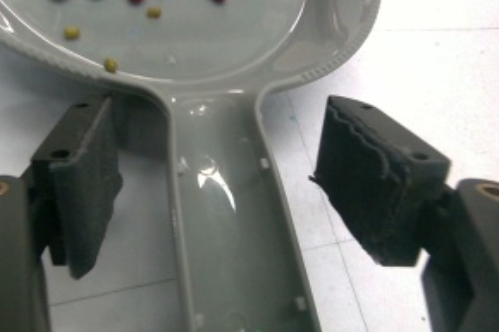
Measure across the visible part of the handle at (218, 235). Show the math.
Real size ≈ 2.6 cm
Opposite edges: (178, 242), (290, 223)
Size in pixels = √((290 - 178)² + (242 - 223)²) = 114 px
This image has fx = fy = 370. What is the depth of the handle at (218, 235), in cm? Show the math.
Distance from the camera = focal length × real size / size in pixels = 370 × 2.6 / 114 = 8.4 cm
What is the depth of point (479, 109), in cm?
17.5
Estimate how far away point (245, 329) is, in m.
0.077
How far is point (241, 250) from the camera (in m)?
0.085
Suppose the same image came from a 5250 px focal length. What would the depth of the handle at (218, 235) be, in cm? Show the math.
Distance from the camera = focal length × real size / size in pixels = 5250 × 2.6 / 114 = 119.7 cm
